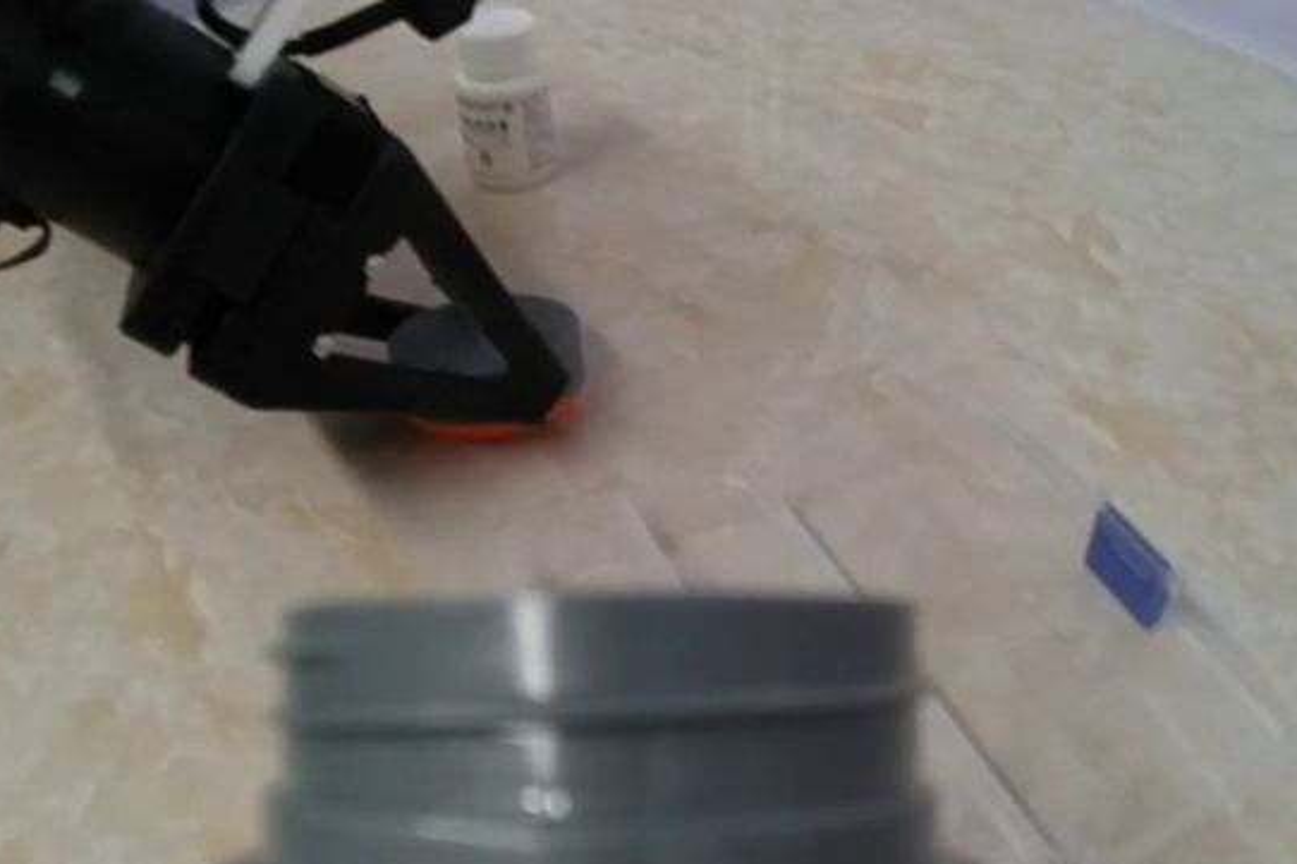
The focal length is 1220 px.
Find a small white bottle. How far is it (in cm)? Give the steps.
Pixel: (501, 96)
Edge pixels: (458, 108), (548, 92)
Size in pixels = sqrt((548 - 458)^2 + (108 - 92)^2) = 91 px
Actual size: about 3.2 cm
Depth = focal length * actual size / size in pixels = 1220 * 3.2 / 91 = 42.9 cm
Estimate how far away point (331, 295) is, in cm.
25.9
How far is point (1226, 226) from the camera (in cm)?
38.9
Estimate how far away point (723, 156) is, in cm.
44.0
